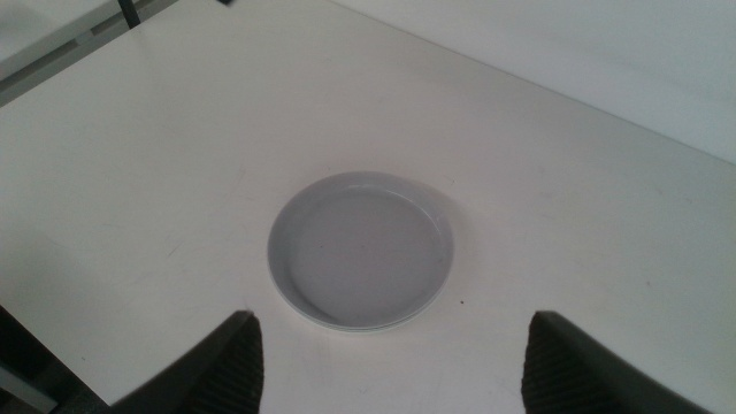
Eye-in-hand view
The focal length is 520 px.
Tell me if the bowl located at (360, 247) is further right than the fingers. (yes/no)
=> no
If the hand keeps moving straight where it points, how far until the fingertips are level with the bowl?
=> about 38.5 cm
